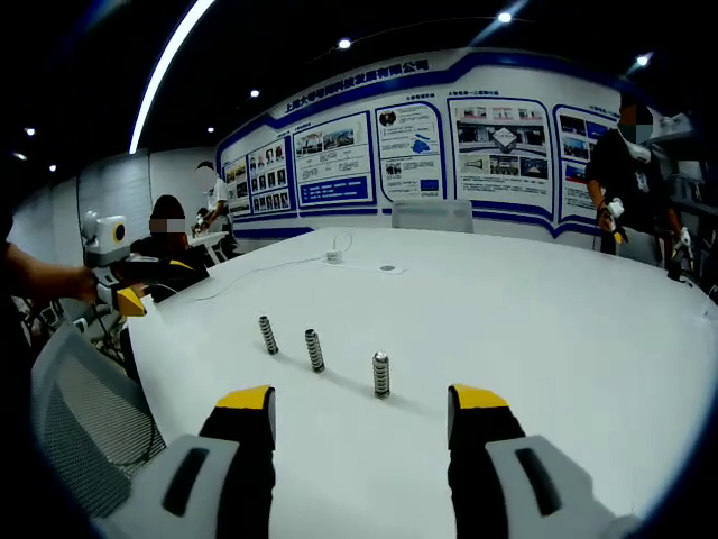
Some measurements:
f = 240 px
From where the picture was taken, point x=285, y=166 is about 2915 mm away.
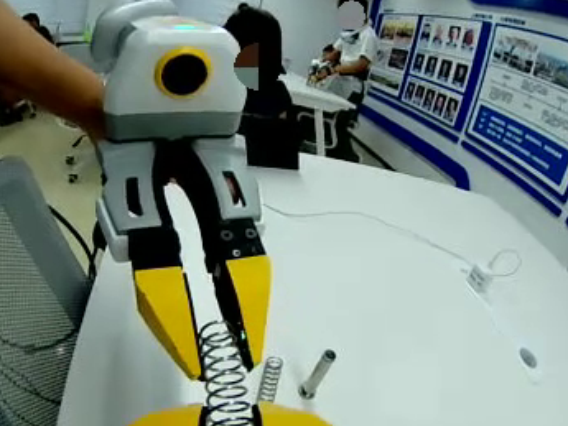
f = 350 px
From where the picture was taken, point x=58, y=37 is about 3553 mm away.
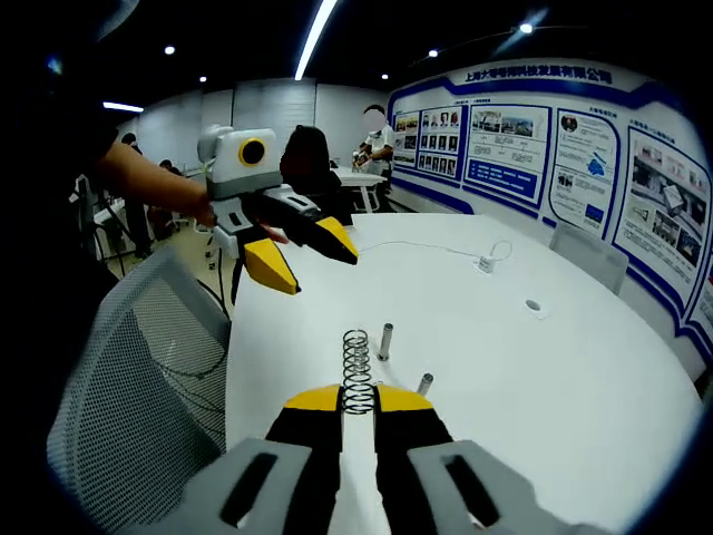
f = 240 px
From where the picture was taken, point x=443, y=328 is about 362 mm away.
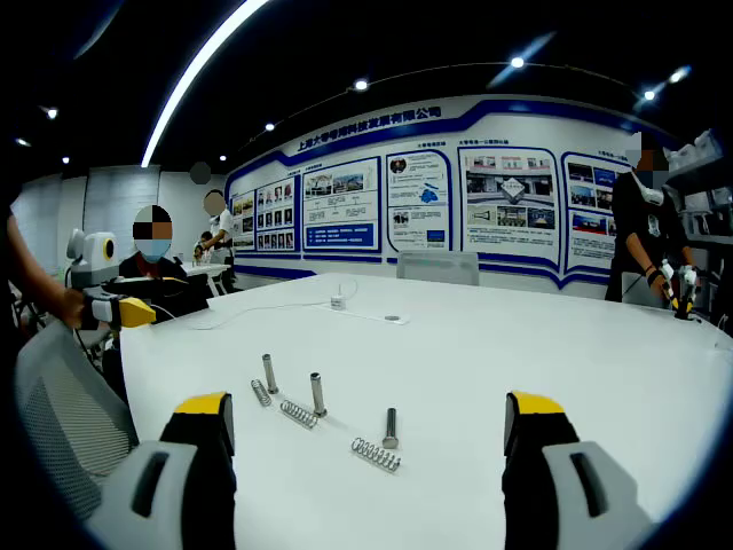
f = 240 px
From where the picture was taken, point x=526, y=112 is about 1482 mm away.
